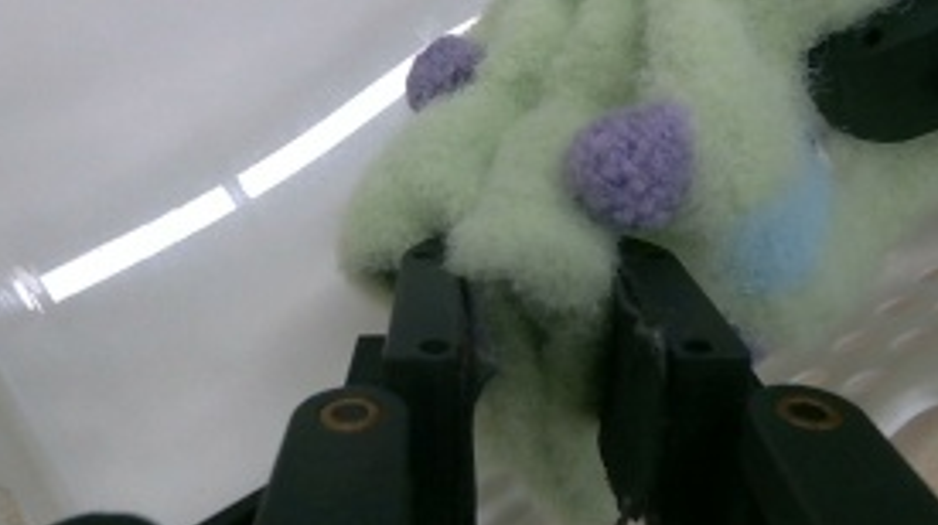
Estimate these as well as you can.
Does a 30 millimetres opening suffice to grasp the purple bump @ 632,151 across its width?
Yep.
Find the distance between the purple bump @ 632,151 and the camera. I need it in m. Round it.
0.08 metres.
